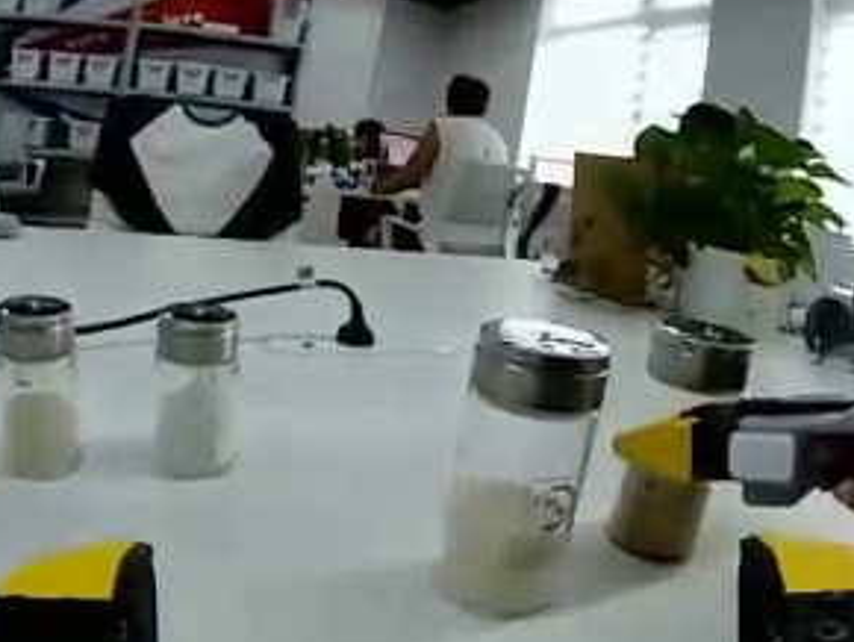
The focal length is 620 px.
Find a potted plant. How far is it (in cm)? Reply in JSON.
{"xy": [722, 201], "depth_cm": 90.5}
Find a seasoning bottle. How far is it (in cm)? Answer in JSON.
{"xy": [540, 372], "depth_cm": 21.8}
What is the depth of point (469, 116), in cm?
284.2
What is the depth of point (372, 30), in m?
5.12
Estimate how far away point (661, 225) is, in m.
0.96
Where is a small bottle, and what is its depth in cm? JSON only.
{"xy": [192, 446], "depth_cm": 29.7}
